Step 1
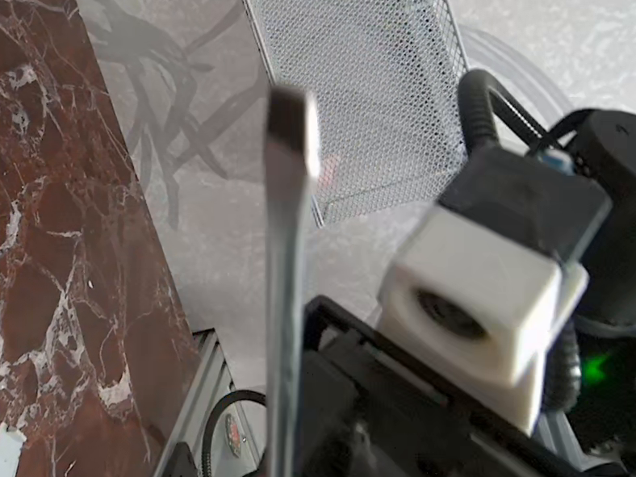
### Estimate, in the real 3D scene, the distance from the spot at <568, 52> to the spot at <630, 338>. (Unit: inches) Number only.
19.5

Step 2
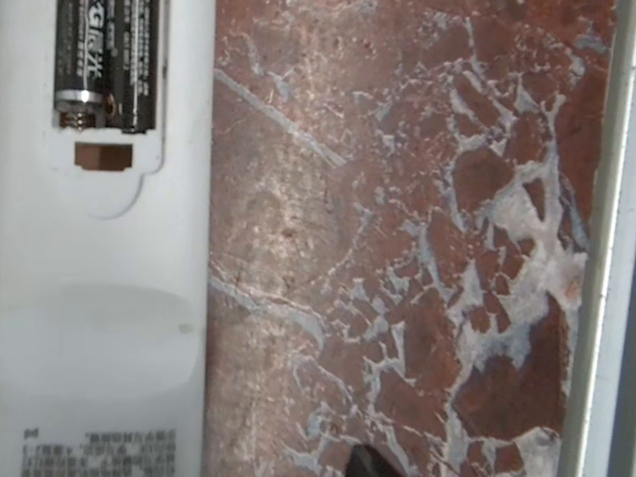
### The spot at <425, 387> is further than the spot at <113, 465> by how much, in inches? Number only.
2.1

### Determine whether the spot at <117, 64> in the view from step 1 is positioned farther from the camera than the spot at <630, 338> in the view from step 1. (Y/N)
Y.

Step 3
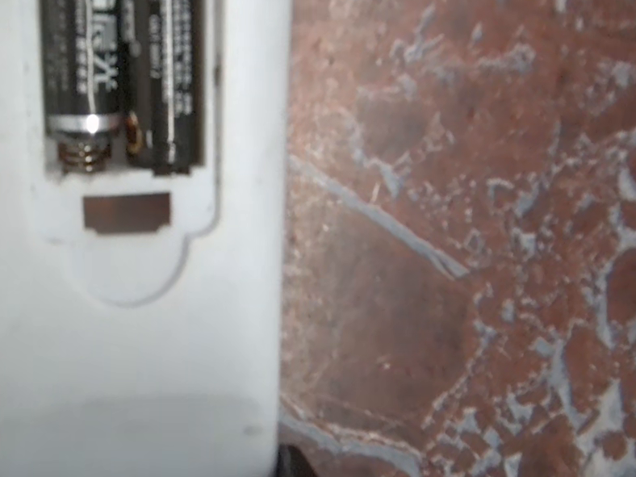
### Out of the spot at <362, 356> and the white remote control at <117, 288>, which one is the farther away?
spot at <362, 356>

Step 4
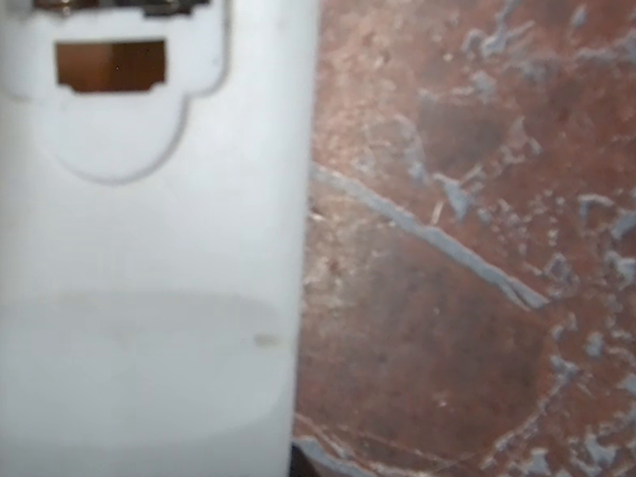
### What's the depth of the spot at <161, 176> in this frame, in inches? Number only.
2.4

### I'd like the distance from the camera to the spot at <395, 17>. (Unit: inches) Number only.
3.2

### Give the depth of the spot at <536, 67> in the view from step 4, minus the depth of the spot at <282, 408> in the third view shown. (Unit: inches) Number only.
-1.0

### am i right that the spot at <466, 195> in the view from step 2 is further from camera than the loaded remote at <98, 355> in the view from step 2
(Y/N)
Y.

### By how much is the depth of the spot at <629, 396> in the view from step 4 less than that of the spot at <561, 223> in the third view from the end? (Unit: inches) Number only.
2.2

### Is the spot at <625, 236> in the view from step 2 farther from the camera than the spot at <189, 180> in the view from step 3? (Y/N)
Y.

